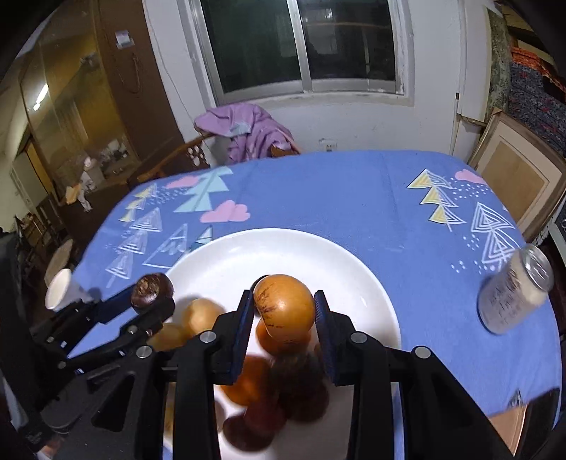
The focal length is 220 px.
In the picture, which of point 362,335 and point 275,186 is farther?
point 275,186

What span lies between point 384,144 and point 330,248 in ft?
3.749

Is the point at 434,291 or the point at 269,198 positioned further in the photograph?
the point at 269,198

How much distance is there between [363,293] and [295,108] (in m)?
1.112

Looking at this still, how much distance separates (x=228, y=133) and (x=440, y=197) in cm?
88.7

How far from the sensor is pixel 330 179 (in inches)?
13.73

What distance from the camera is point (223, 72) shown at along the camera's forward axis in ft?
3.247

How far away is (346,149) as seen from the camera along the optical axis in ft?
3.724

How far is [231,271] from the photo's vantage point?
0.246 m

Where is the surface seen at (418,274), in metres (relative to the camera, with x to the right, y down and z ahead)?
(0.154, 0.037, 0.215)

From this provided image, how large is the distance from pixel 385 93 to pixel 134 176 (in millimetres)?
1392

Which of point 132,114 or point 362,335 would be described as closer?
point 362,335

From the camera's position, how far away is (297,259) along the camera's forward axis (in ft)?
0.771

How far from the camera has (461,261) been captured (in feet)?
0.685

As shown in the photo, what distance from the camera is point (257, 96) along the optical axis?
42.79 inches

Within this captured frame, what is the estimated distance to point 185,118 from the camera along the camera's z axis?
3.560 feet

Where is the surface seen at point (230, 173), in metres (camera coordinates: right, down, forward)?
(-0.108, -0.134, 0.409)

